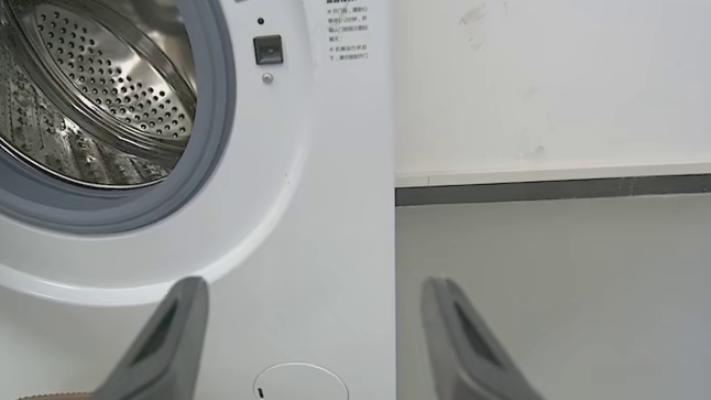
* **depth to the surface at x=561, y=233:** 105 cm.
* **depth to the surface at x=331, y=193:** 49 cm.
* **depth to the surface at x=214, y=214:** 52 cm.
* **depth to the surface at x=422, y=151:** 111 cm.
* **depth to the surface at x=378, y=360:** 59 cm.
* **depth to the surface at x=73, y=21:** 80 cm.
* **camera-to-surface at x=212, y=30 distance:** 44 cm.
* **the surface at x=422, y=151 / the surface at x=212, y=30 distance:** 71 cm.
